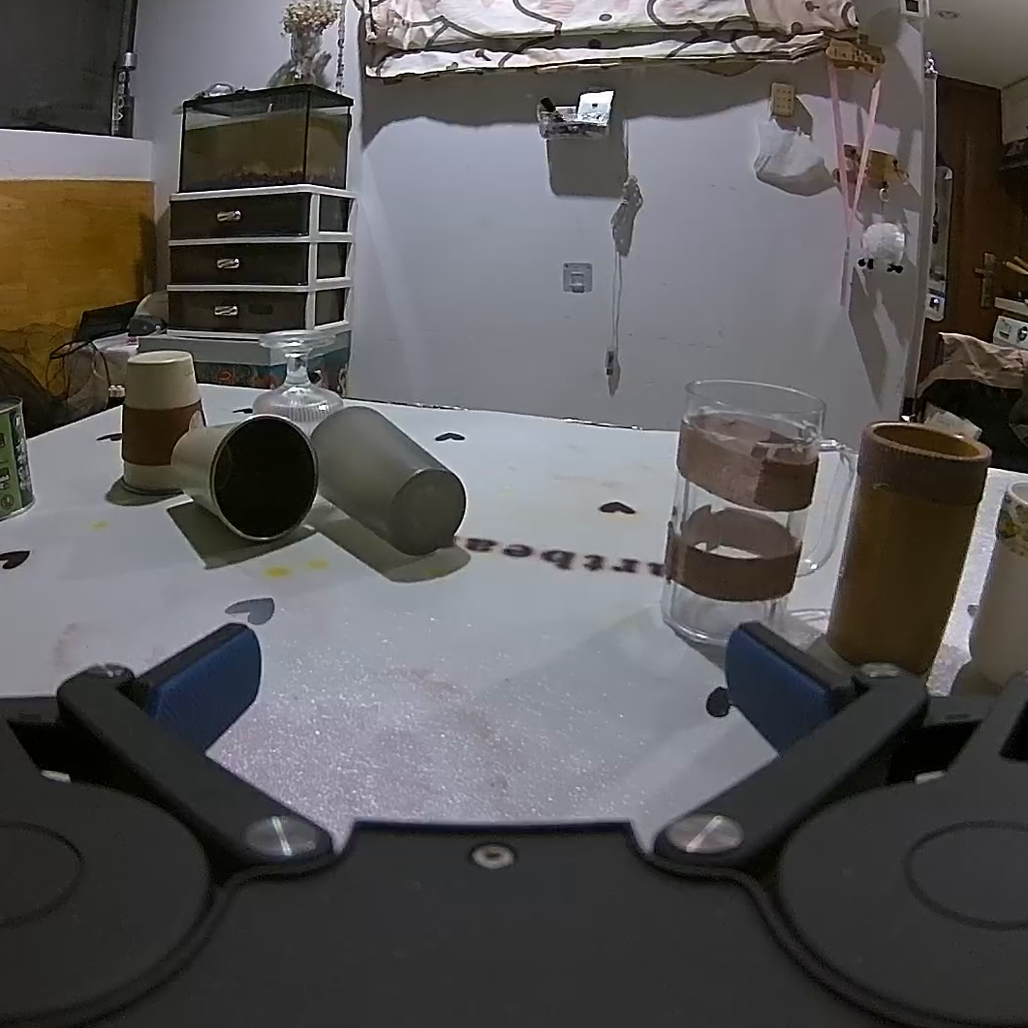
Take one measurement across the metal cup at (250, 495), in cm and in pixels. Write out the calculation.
Actual size ≈ 7.9 cm
Edges: (235, 423), (260, 541)
Apparent size = sqrt((260 - 235)^2 + (541 - 423)^2) = 121 px
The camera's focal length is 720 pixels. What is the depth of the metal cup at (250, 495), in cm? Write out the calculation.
Distance from the camera = focal length * actual size / apparent size = 720 * 7.9 / 121 = 47.0 cm
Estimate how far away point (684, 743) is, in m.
0.280
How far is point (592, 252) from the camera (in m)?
1.304
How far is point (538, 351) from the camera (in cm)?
137.8
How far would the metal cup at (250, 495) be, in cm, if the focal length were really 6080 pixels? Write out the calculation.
Distance from the camera = focal length * actual size / apparent size = 6080 * 7.9 / 121 = 397.0 cm
